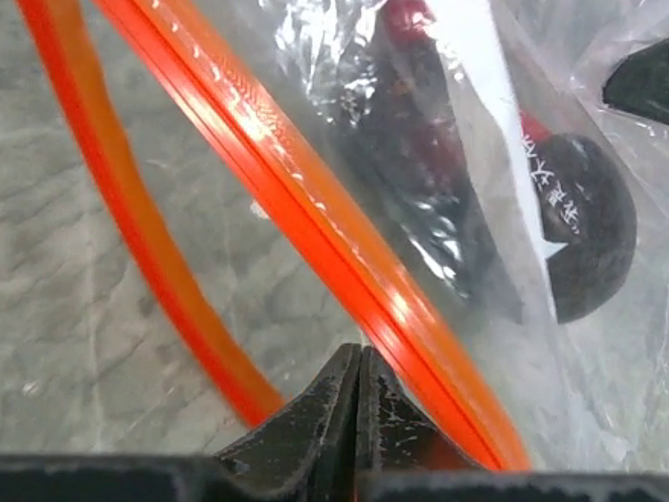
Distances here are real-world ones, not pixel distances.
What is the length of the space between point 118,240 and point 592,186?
13.0cm

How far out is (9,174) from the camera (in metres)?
0.14

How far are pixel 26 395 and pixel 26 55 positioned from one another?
0.08 m

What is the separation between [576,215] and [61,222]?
0.13 meters

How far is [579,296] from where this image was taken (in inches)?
6.74

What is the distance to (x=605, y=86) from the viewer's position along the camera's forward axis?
18.6 cm

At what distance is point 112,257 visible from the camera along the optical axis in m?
0.14

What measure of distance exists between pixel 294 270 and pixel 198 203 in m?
0.03

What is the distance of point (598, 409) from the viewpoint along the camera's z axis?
0.24 meters

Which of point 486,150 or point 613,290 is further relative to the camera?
point 613,290

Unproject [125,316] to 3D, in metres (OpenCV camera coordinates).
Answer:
(-0.048, 0.015, 0.142)

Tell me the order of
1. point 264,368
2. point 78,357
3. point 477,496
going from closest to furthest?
1. point 477,496
2. point 78,357
3. point 264,368

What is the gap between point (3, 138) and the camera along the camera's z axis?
14.1 centimetres

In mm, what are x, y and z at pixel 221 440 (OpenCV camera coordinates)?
(-27, 46, 145)

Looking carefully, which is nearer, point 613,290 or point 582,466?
point 613,290

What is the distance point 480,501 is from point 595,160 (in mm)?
163

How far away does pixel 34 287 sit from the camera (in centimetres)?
13.4

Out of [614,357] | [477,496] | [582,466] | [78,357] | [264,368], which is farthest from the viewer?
[614,357]

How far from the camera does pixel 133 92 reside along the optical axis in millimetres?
163

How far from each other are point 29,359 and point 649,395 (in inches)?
10.01

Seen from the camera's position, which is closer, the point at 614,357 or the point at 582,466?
the point at 582,466

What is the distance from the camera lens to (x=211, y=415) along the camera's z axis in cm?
14.6

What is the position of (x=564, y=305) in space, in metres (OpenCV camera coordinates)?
(0.068, 0.016, 0.171)
